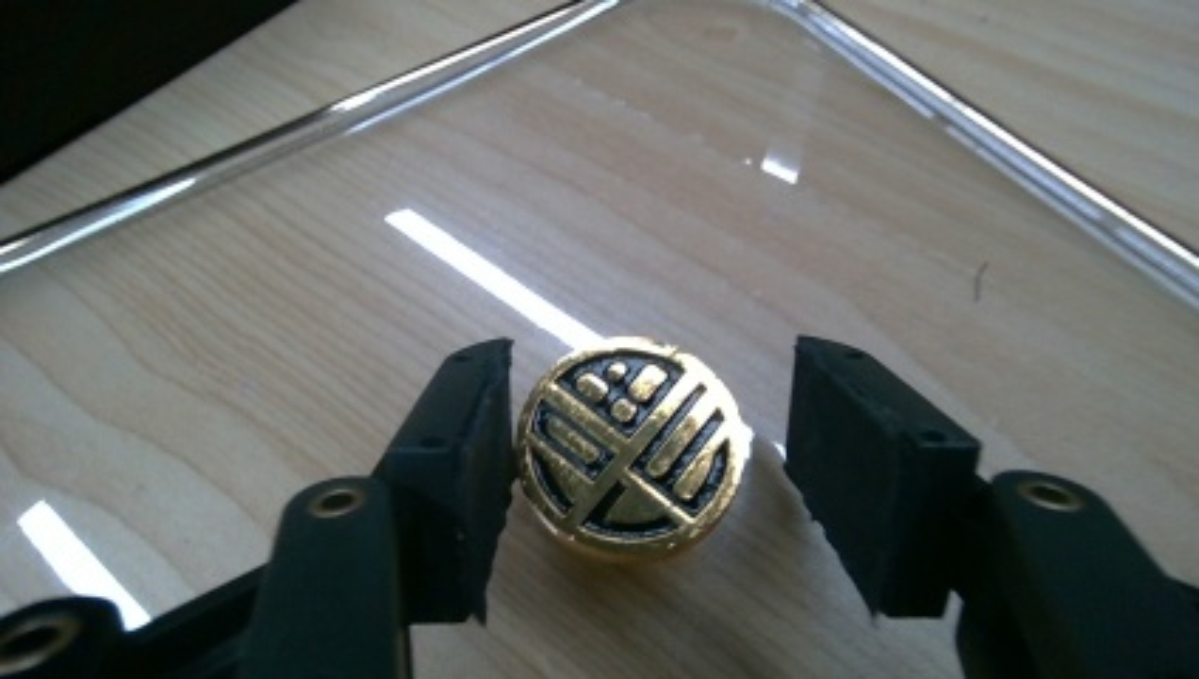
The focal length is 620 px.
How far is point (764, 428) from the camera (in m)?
0.119
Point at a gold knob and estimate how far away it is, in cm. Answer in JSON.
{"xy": [632, 431], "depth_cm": 8.7}
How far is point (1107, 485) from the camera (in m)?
0.112
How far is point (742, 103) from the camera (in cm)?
16.4
